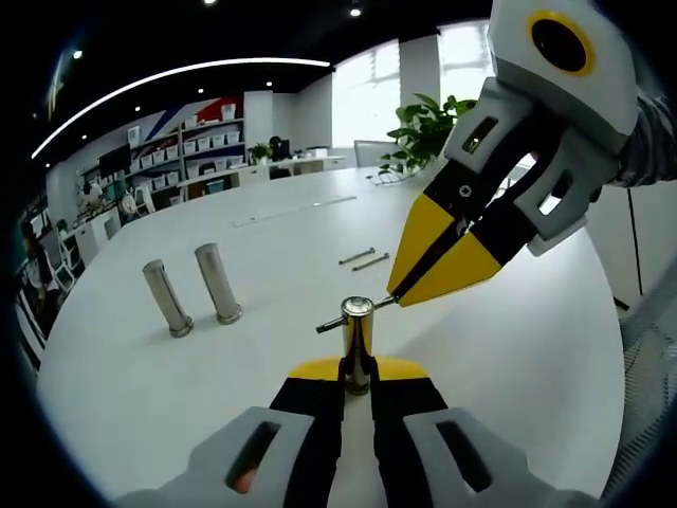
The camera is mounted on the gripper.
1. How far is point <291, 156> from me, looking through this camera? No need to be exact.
It's about 347 centimeters away.
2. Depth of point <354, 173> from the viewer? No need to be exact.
I'd say 107 centimeters.
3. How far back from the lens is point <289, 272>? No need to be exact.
24 centimeters or so.
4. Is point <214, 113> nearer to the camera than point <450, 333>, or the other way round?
Point <450, 333> is nearer.
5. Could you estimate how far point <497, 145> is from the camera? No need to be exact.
About 8 centimeters.
